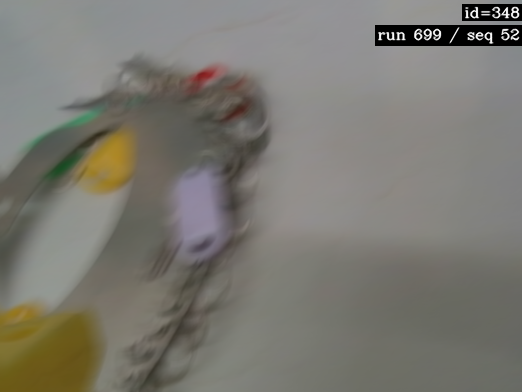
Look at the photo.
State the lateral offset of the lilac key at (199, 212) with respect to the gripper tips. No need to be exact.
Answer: left: 2 inches
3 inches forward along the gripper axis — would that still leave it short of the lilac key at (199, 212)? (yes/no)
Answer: yes
